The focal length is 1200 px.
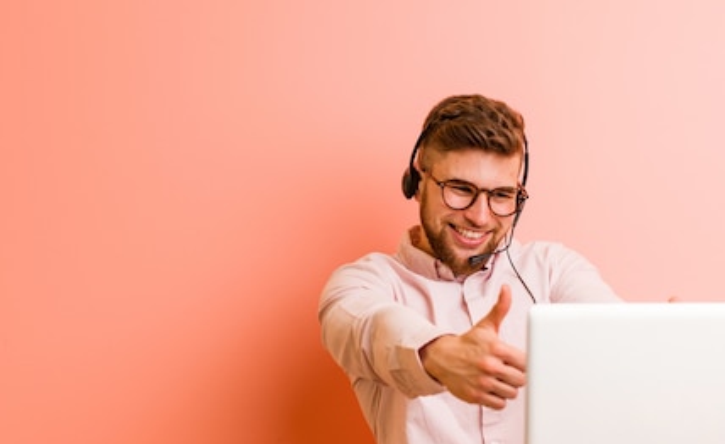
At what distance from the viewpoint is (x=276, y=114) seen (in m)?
2.84

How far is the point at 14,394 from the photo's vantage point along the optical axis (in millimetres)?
2770

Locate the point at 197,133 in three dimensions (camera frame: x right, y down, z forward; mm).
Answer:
(-387, -208, 2815)

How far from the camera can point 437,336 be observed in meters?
1.82

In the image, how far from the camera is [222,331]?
283cm

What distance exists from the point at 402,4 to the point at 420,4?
45 millimetres

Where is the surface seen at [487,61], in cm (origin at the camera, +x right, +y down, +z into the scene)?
(30, -39, 292)

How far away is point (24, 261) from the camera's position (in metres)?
2.77

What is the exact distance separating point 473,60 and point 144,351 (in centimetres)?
105

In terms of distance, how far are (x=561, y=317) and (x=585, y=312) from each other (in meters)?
0.03

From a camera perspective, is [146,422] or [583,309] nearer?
[583,309]

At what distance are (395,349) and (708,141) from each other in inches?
54.4

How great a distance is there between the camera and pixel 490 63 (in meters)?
2.93

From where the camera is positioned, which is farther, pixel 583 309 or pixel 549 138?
pixel 549 138

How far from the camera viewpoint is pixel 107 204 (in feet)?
9.15

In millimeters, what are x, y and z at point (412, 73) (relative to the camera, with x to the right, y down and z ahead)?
(120, -355, 2892)

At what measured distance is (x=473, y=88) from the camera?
2921 mm

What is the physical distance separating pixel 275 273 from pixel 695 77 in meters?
1.14

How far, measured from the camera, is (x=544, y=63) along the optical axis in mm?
2940

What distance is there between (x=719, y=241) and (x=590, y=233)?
33 centimetres

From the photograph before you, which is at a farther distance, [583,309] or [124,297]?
[124,297]
